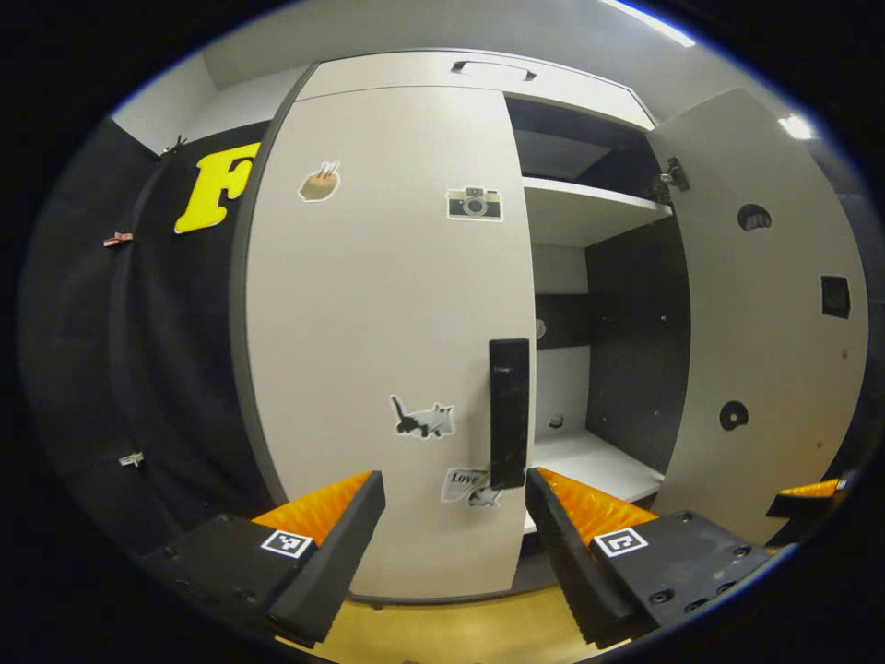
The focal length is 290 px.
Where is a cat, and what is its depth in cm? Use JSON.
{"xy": [432, 422], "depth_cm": 24.0}
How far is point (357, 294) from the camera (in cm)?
22.7
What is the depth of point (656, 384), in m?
0.374
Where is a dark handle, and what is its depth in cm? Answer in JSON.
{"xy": [506, 349], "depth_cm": 20.6}
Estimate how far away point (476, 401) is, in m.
0.243
